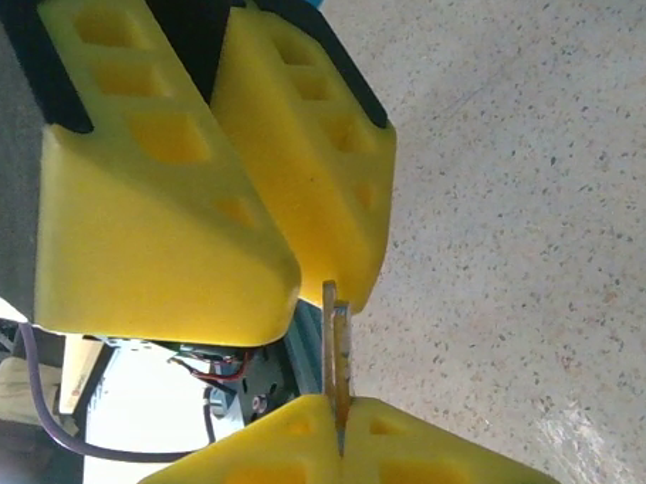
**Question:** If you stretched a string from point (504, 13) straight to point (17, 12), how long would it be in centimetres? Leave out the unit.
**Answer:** 31.8

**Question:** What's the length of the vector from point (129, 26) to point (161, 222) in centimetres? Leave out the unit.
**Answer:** 3.9

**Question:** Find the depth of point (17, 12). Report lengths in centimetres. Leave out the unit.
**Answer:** 7.9

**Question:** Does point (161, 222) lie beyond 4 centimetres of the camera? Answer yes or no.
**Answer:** Yes.

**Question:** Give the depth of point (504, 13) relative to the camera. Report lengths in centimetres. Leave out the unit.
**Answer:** 33.4

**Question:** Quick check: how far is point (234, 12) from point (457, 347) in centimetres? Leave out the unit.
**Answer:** 23.7

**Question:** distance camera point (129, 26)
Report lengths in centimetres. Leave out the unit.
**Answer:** 9.1

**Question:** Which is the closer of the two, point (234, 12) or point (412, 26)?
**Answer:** point (234, 12)

